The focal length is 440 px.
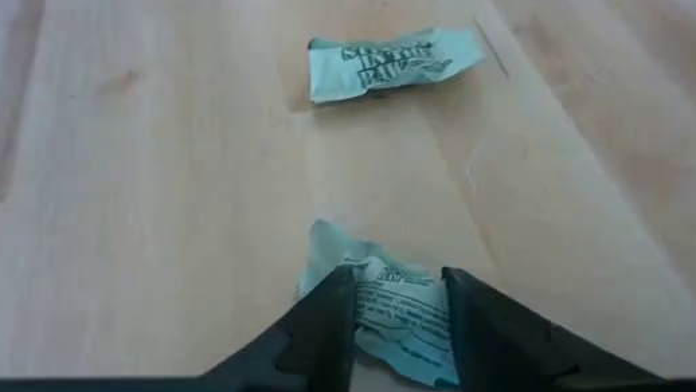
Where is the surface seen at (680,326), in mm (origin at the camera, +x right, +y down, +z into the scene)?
(82, 32, 103)

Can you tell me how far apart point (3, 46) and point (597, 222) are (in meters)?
0.214

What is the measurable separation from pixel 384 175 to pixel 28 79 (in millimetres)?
131

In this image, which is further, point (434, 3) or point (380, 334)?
point (434, 3)

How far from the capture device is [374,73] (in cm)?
14.1

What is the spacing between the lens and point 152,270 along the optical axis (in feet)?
0.379

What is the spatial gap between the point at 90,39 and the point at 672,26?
0.724ft

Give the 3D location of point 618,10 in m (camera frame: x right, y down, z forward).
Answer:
(0.107, -0.073, 0.169)

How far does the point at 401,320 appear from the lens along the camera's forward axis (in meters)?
0.099

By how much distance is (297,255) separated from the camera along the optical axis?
117 millimetres

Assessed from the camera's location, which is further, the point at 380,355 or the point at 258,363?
the point at 380,355

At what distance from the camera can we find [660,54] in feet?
0.508

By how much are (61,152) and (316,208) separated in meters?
0.084

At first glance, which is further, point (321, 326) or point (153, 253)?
point (153, 253)

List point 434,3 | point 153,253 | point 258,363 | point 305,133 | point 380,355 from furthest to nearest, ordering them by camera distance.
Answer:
point 434,3, point 305,133, point 153,253, point 380,355, point 258,363

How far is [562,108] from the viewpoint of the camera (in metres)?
0.142

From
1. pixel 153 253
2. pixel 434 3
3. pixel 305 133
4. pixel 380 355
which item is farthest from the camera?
pixel 434 3

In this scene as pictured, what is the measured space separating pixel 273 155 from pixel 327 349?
0.080 m

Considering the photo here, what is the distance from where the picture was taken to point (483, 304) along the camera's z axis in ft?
0.270

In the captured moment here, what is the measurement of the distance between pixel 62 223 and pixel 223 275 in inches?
2.01

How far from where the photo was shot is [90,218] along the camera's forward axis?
0.125 m

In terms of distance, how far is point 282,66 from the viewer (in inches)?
6.16

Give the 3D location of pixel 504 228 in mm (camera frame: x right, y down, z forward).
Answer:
(43, 9, 119)
